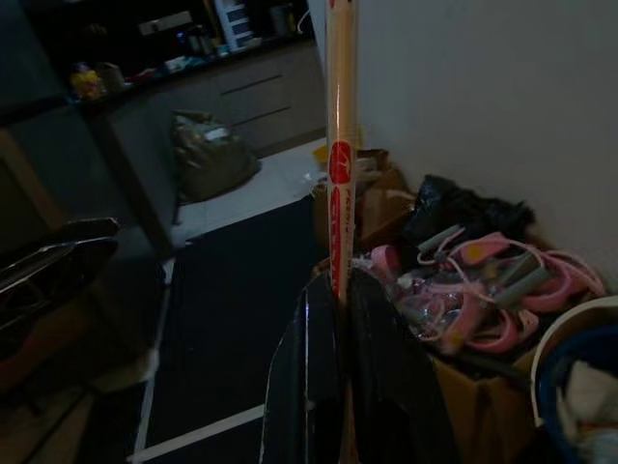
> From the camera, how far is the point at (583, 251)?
Somewhere near 77 cm.
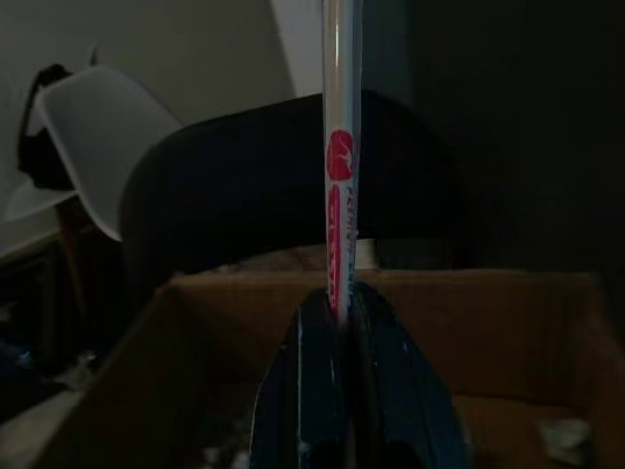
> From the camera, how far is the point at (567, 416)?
Somewhere near 43 cm.
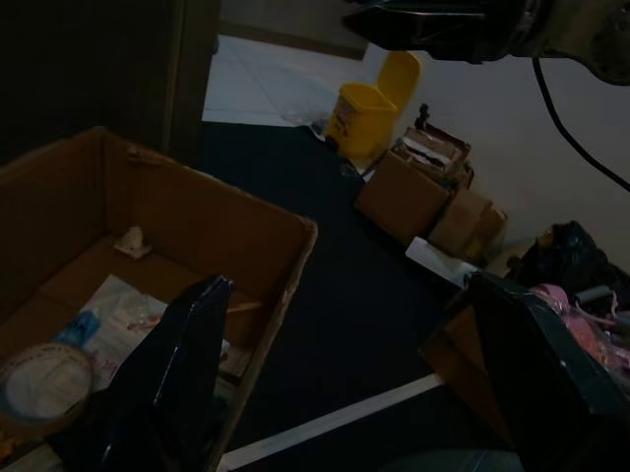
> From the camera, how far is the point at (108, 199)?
Somewhere near 55 cm.
